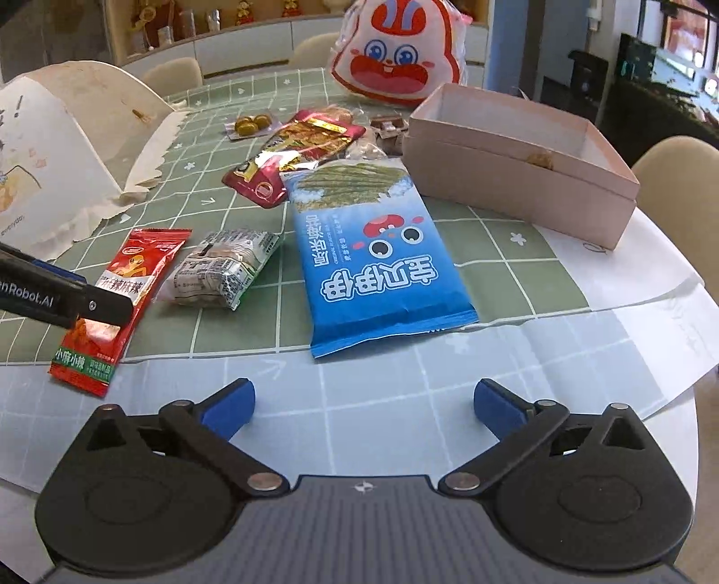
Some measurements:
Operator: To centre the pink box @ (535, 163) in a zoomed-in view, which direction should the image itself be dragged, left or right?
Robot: left
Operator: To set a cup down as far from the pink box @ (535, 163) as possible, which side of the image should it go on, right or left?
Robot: left
